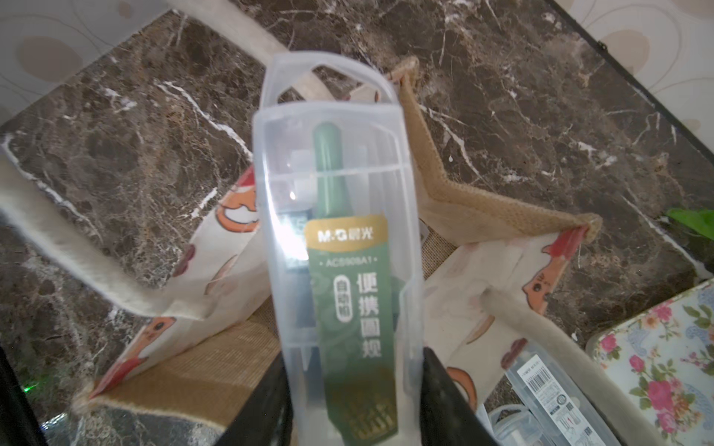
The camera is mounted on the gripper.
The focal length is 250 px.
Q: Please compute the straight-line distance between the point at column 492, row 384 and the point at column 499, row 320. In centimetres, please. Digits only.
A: 2.9
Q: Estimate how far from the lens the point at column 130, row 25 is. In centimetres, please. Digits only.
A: 35.0
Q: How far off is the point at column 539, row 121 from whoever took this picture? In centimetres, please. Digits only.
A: 28.4
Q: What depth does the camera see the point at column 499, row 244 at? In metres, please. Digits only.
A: 0.174
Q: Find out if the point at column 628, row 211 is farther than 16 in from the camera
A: No.
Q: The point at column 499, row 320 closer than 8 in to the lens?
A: Yes.
